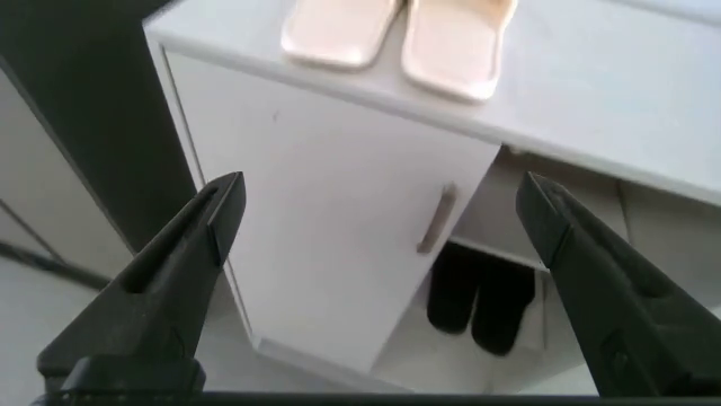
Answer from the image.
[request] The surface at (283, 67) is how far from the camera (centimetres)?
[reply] around 28.1 centimetres
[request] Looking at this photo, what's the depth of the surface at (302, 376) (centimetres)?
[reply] around 89.7 centimetres
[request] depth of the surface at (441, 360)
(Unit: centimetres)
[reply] around 82.1 centimetres
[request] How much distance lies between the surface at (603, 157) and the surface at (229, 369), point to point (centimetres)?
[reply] around 93.2 centimetres
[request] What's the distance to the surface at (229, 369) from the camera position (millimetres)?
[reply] around 910 millimetres
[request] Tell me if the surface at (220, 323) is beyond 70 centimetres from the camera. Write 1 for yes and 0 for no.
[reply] 1
